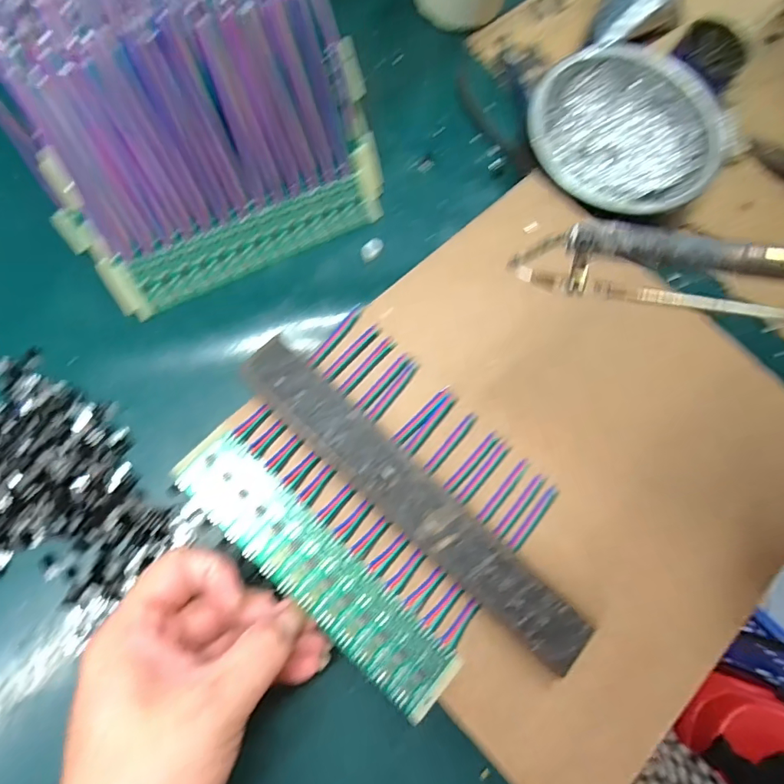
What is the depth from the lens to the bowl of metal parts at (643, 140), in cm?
34.2
